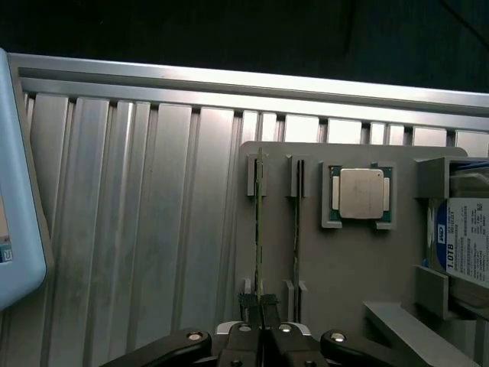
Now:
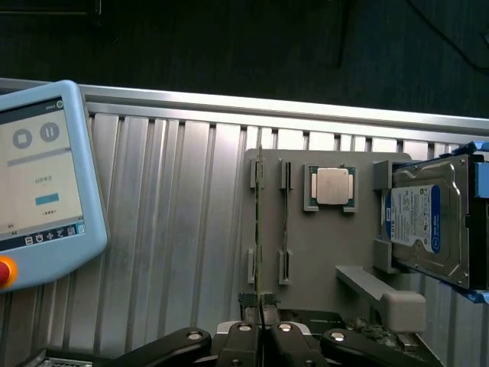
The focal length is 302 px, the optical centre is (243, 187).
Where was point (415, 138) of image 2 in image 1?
[471, 128]
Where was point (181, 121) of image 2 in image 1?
[153, 103]
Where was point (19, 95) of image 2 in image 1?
out of view
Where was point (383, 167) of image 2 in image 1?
[434, 167]
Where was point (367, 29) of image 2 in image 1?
[376, 12]
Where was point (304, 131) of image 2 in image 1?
[321, 118]
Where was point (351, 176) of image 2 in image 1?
[387, 179]
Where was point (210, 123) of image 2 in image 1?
[192, 106]
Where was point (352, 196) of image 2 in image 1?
[388, 207]
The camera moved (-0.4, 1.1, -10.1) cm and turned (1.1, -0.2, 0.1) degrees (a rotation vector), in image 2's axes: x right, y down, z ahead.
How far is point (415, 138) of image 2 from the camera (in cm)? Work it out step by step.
Same point in image 1: (471, 128)
Lens distortion: small
Corrected for the turn = (471, 128) rotated by (-1.1, 0.2, -0.1) degrees = (472, 133)
Disparity in x = 472 - 415 = 57 px
Pixels from centre = 472 - 243 = 229 px
Depth = (focal length × move right - pixels from centre × move ahead) / disparity = (302 × (-0.4) - 229 × (-10.1)) / 57 = (-120.8 - (-2312.9)) / 57 = 2192.1 / 57 = 38.5 cm
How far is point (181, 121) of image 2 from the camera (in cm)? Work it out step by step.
Same point in image 1: (153, 103)
Lens distortion: small
Corrected for the turn = (153, 103) rotated by (-1.1, 0.2, -0.1) degrees = (154, 109)
Disparity in x = 154 - 181 = -27 px
Pixels from centre = 154 - 243 = -89 px
Depth = (focal length × move right - pixels from centre × move ahead) / disparity = (302 × (-0.4) - (-89) × (-10.1)) / (-27) = (-120.8 - 898.9) / (-27) = -1019.7 / (-27) = 37.8 cm
